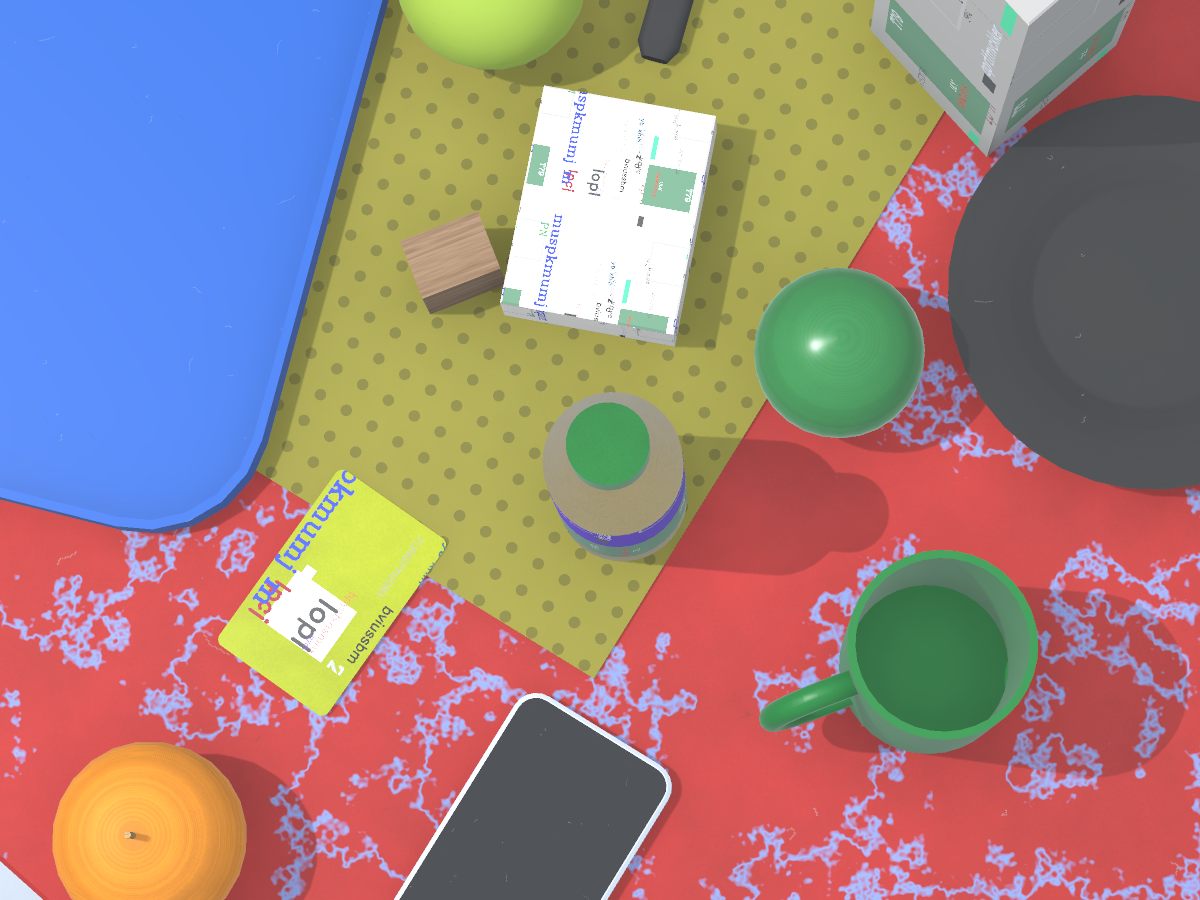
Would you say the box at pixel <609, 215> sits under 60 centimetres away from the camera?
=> no
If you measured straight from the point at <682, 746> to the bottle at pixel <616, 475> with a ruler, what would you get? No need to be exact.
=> 17 centimetres
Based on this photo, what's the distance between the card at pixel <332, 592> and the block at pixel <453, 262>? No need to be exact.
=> 14 centimetres
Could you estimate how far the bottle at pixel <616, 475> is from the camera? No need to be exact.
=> 112 centimetres
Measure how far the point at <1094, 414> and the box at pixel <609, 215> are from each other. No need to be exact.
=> 21 centimetres
